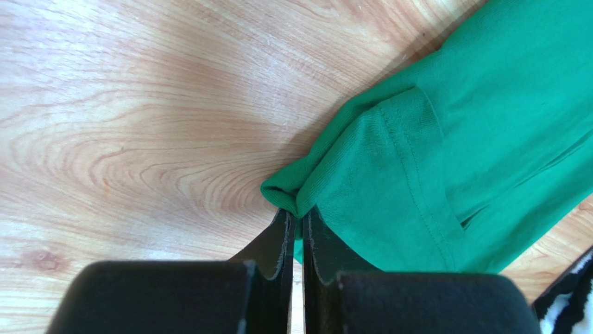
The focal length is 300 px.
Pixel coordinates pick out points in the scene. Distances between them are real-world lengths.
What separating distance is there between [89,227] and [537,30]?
223 millimetres

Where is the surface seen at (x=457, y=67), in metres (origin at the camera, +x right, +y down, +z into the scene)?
(0.074, -0.049, 0.142)

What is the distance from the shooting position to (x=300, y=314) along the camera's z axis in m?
0.095

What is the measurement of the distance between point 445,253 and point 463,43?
15.2 cm

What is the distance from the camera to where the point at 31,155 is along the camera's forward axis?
0.326 feet

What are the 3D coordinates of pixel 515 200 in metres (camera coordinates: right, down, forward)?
(0.163, 0.023, 0.225)

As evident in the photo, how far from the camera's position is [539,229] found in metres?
0.249

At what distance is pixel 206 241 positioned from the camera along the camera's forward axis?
0.479 ft

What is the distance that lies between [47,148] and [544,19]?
0.715ft

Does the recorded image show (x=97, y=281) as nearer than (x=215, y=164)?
Yes

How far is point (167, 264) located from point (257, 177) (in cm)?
10.5

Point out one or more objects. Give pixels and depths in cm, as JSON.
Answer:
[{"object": "green t-shirt", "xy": [445, 160], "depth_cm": 17.4}]

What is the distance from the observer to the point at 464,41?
0.447ft

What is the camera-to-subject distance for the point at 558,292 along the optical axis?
0.398 meters

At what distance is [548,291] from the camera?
397mm

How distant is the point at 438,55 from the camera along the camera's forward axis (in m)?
0.136

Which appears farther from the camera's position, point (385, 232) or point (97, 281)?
point (385, 232)

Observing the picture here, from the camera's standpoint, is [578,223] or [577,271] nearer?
[578,223]
